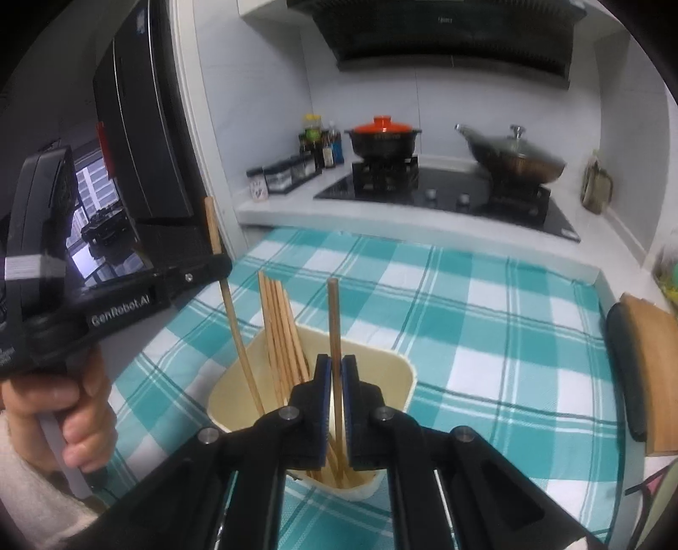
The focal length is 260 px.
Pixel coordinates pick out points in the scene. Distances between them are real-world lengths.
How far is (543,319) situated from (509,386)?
16.5 centimetres

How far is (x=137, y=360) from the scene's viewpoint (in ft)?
1.316

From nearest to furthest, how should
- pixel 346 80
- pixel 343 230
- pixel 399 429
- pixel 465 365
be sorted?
pixel 399 429 < pixel 465 365 < pixel 343 230 < pixel 346 80

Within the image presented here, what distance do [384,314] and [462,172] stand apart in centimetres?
74.6

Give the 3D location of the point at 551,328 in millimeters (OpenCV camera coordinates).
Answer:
(374, 61, 330)

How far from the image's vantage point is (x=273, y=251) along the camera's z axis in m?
0.633

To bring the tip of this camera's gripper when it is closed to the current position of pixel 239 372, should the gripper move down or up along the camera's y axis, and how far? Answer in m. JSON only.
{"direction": "down", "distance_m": 0.042}

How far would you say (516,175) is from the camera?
0.505 metres

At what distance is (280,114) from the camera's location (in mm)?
812

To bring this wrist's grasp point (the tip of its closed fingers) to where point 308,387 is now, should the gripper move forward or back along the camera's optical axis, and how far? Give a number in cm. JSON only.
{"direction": "back", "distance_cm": 3.0}

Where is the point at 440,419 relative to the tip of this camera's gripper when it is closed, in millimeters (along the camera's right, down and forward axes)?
(128, 118, 144)

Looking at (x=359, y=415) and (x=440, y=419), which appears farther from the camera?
(x=440, y=419)

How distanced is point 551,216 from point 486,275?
350 mm

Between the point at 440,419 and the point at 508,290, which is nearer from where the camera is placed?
the point at 440,419

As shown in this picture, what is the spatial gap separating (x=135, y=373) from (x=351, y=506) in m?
0.439

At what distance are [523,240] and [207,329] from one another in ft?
2.204

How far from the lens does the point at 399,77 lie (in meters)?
0.729

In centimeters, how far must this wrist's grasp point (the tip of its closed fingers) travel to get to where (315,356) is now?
13.1

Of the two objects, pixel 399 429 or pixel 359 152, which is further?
pixel 359 152

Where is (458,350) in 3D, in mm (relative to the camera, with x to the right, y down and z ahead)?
(182, 85, 345)

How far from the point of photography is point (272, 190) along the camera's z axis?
0.808 meters

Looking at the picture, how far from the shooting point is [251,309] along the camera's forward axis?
1.561 feet

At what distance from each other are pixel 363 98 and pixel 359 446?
1164 mm

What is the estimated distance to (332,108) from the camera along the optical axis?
0.935 metres

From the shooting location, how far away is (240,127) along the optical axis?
0.681 meters

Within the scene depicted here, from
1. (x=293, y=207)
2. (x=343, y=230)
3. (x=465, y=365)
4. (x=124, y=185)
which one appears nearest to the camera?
(x=465, y=365)

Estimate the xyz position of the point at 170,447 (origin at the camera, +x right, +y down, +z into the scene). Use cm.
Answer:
(-23.5, 22.2, 26.8)
